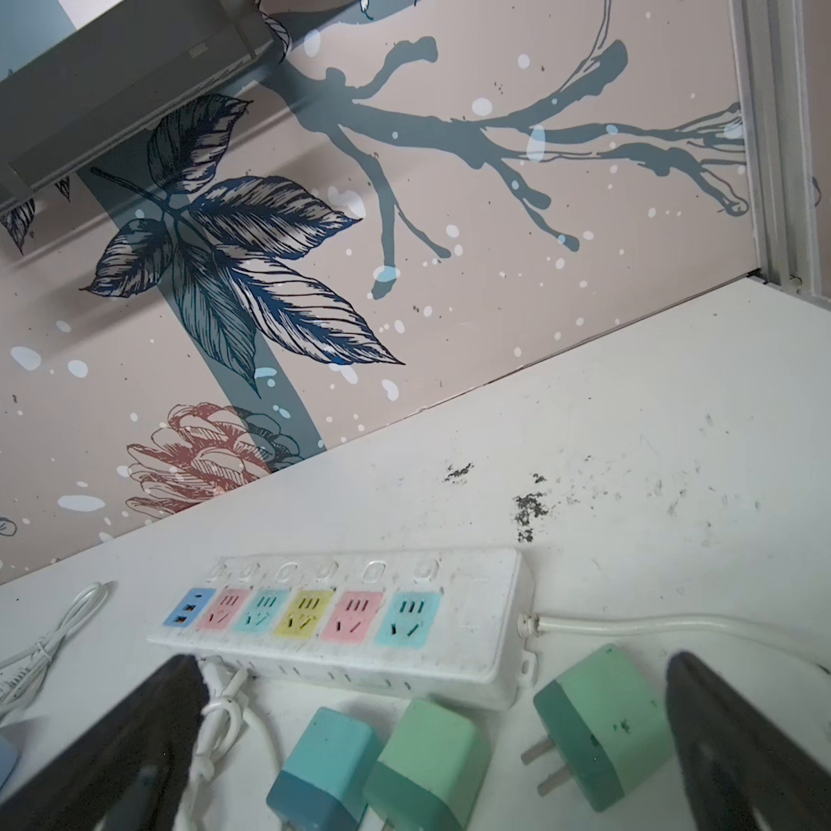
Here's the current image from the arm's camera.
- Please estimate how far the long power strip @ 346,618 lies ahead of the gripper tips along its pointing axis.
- The long power strip @ 346,618: 14.4 cm.
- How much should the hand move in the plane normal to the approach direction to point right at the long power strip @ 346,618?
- The gripper should go 5.1 cm to the left and 15.3 cm down.
